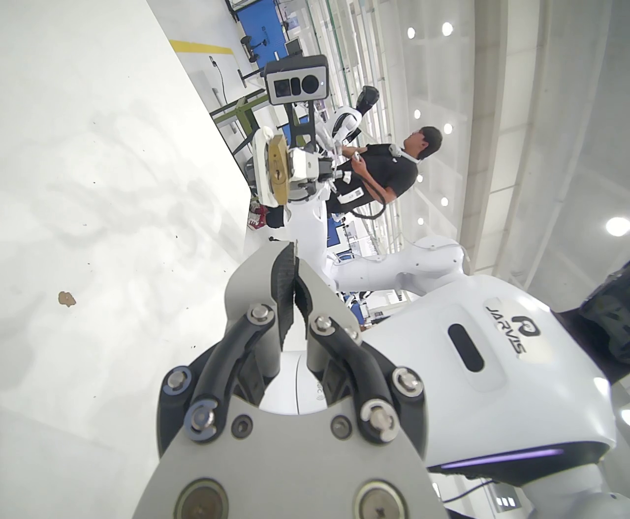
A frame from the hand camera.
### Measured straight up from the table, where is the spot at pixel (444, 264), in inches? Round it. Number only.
16

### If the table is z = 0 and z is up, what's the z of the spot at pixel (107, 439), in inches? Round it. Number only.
0

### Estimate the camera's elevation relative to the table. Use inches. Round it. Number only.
9

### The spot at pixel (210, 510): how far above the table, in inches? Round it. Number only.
7

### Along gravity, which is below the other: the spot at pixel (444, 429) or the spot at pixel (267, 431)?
spot at pixel (267, 431)

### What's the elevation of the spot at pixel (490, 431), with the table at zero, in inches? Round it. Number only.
13

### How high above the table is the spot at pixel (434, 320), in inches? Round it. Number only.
13

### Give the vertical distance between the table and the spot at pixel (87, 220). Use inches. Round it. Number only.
0

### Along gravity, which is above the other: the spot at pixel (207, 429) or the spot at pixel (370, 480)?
spot at pixel (370, 480)

